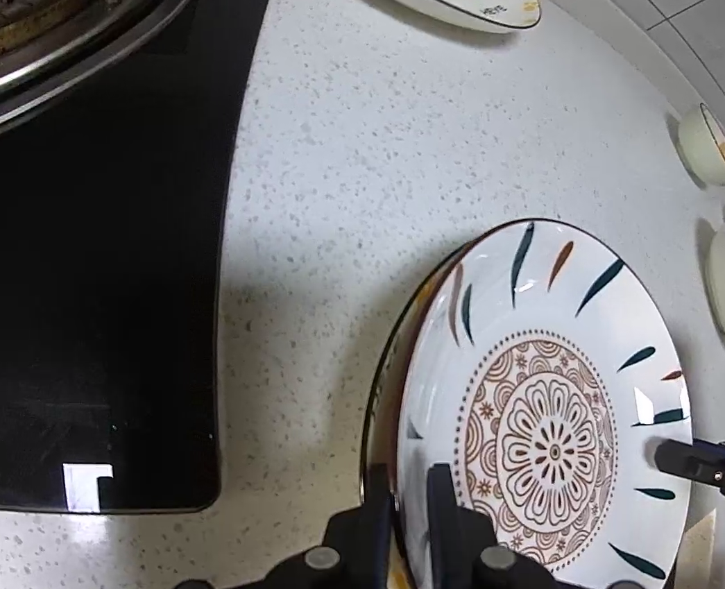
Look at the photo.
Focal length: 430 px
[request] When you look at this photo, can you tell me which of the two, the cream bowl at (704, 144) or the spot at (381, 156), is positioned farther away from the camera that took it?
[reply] The cream bowl at (704, 144)
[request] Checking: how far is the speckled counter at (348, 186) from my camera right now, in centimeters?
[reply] About 18.1 centimeters
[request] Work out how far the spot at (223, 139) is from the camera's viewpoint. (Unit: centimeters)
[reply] About 15.8 centimeters
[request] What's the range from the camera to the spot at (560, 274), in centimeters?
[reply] About 17.1 centimeters
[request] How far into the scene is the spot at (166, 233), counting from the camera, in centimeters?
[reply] About 14.0 centimeters
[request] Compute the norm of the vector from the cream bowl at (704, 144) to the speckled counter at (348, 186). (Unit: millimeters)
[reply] About 473 millimeters
